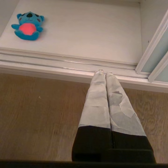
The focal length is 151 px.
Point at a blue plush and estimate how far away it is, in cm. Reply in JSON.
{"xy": [29, 26], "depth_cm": 72.2}
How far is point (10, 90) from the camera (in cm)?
73.0
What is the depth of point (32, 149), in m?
0.622
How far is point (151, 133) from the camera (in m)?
0.668
